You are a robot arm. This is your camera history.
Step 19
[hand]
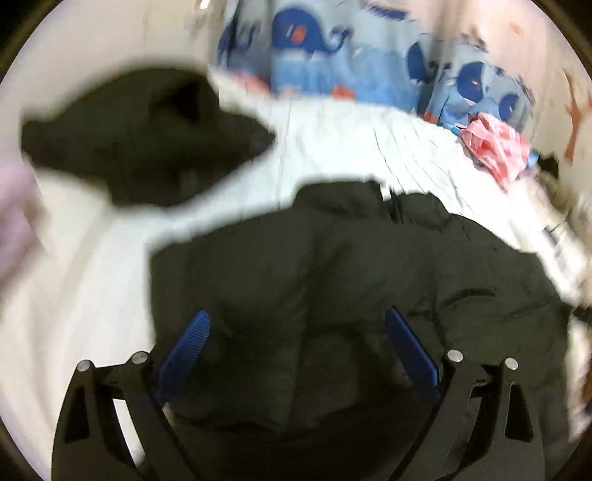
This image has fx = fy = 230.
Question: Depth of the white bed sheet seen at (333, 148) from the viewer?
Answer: 18.5 inches.

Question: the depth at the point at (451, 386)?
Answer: 1.9 inches.

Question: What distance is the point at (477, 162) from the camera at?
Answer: 22.3 inches.

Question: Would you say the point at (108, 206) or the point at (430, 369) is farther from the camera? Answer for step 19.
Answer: The point at (108, 206).

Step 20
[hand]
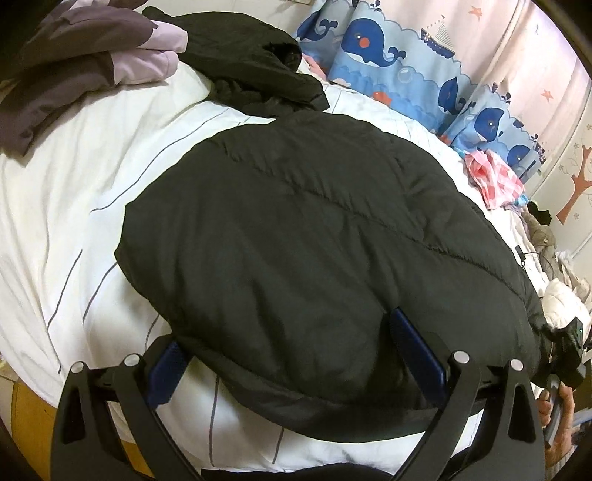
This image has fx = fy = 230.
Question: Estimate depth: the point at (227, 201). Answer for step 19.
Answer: 13.2 inches.

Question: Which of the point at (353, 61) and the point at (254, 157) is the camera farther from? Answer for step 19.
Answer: The point at (353, 61).

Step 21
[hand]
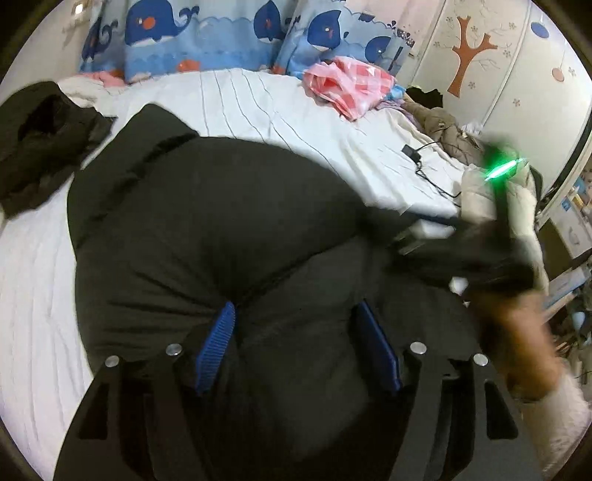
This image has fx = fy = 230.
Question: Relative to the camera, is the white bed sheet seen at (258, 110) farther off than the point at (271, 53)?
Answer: No.

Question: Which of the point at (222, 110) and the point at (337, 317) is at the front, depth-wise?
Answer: The point at (337, 317).

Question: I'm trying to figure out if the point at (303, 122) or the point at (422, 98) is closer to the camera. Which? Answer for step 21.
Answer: The point at (303, 122).

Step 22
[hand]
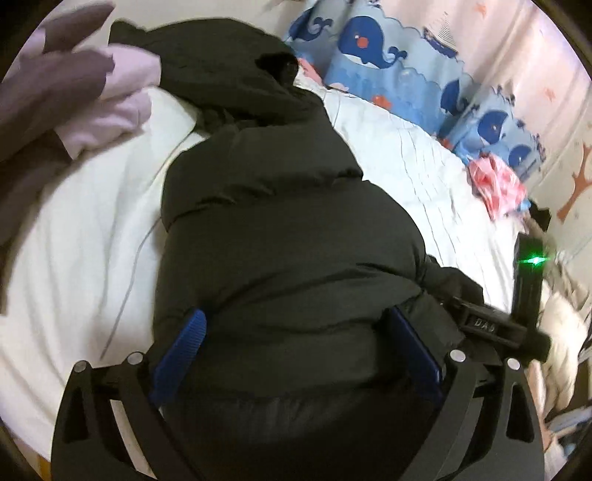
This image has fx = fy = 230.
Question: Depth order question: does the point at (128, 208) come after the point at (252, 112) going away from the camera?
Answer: No.

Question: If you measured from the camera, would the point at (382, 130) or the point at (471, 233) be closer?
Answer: The point at (471, 233).

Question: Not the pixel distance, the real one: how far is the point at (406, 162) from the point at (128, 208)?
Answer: 28.0 inches.

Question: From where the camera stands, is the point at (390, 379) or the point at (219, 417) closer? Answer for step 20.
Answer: The point at (390, 379).

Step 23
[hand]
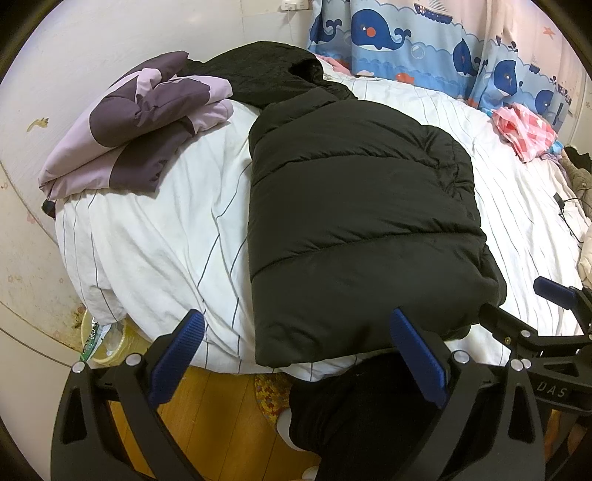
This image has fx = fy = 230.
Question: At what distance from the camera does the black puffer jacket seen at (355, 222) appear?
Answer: 6.4 inches.

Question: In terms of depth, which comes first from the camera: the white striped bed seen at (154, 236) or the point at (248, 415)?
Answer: The white striped bed seen at (154, 236).

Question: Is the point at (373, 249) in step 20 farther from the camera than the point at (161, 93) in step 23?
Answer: No.

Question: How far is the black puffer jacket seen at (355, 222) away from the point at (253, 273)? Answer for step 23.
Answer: 3.7 inches.

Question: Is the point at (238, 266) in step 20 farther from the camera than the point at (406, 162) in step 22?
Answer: No.

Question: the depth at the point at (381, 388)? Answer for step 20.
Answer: 3.4 inches.

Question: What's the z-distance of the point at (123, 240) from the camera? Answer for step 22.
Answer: 7.2 inches.

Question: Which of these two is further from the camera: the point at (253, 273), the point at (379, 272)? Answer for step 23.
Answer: The point at (253, 273).

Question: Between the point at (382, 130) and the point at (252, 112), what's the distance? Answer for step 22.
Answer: 20.9 inches.

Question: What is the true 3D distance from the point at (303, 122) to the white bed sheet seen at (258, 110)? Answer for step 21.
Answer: 5.4 inches.

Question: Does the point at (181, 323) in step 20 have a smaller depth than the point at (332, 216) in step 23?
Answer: Yes.

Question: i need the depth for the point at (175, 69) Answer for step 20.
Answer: 8.9 inches.

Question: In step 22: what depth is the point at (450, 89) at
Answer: 27.8 inches.

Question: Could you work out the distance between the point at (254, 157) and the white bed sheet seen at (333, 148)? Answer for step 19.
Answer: 7.2 inches.

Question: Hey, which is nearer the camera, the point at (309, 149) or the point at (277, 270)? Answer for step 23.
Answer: The point at (277, 270).

